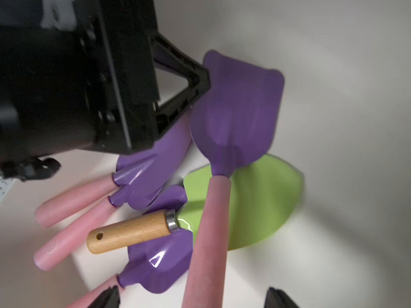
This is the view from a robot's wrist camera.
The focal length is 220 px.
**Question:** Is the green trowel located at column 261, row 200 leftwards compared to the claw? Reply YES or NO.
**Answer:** NO

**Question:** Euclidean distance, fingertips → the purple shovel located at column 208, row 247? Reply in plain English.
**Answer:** Distance from the fingertips to the purple shovel located at column 208, row 247: 44 mm.

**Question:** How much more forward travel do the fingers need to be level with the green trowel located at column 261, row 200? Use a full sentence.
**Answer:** Counting only the direction the gripper points, the green trowel located at column 261, row 200 is ahead of the jaw tips by 83 mm.

